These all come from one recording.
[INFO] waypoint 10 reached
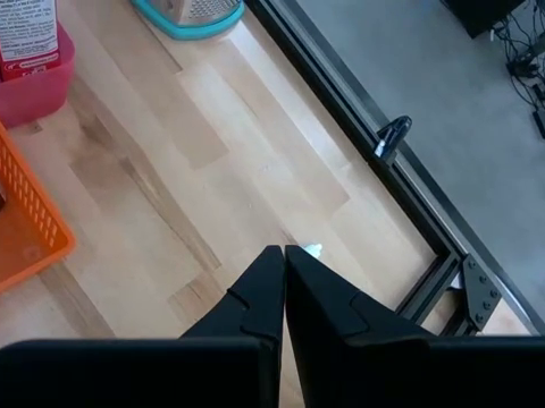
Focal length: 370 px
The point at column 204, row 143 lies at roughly 0.35 meters from the camera.
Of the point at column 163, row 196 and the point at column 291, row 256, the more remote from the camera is the point at column 163, row 196.
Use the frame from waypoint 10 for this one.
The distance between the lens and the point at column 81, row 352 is 0.03 meters.
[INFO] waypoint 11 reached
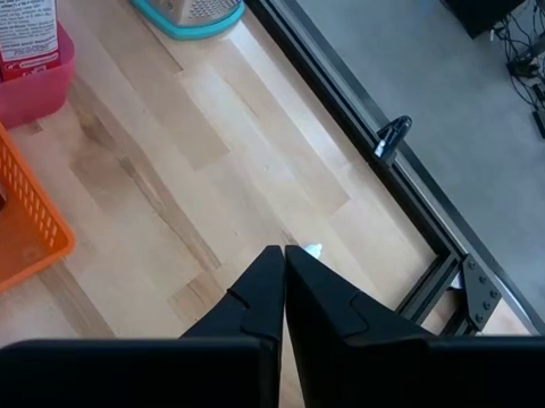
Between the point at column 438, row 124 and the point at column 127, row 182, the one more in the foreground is the point at column 127, row 182.
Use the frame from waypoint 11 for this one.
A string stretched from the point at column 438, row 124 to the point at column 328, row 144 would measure 1.77 meters.
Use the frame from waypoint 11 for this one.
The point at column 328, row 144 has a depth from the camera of 0.42 meters.
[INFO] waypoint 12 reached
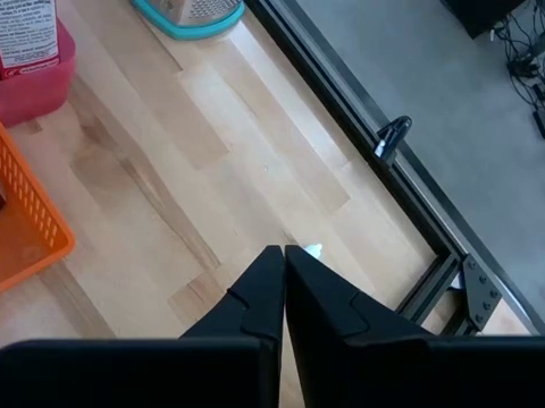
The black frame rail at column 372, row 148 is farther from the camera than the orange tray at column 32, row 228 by 0.16 meters.
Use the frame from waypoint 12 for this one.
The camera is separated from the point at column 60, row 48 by 0.25 meters.
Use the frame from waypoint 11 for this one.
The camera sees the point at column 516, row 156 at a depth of 2.15 meters.
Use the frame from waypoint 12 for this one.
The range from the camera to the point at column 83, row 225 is 0.28 meters.
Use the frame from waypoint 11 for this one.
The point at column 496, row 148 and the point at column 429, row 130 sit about 0.49 meters from each other.
